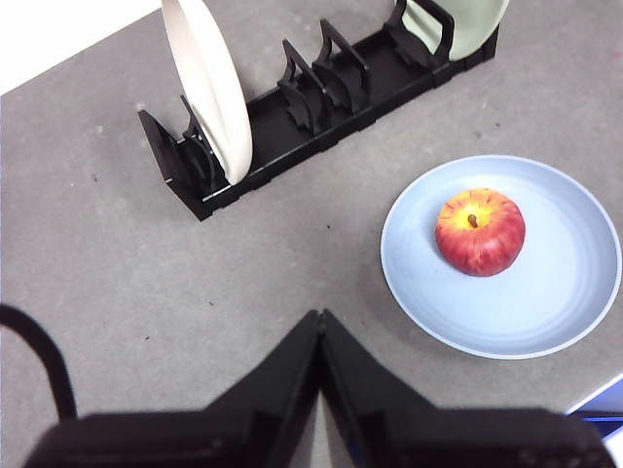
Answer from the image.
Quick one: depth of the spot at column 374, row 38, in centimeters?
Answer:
56.7 centimeters
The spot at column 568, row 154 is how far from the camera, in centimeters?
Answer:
44.7 centimeters
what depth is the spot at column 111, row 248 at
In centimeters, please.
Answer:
52.5 centimeters
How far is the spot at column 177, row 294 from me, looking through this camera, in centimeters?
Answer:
47.5 centimeters
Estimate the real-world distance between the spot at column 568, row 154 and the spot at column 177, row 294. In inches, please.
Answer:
16.9 inches
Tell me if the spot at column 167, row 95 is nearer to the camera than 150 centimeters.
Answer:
yes
